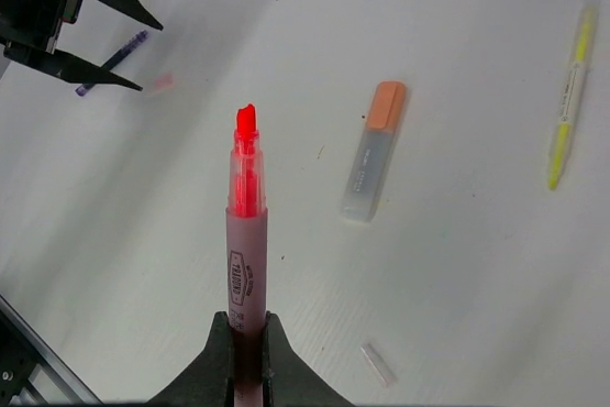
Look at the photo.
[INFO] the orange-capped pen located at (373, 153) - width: 3 centimeters
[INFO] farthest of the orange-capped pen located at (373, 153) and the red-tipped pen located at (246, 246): the orange-capped pen
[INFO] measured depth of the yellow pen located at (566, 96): 30 centimeters
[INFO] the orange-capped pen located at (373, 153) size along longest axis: 11 centimeters
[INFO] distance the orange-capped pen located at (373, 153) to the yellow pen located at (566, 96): 14 centimeters
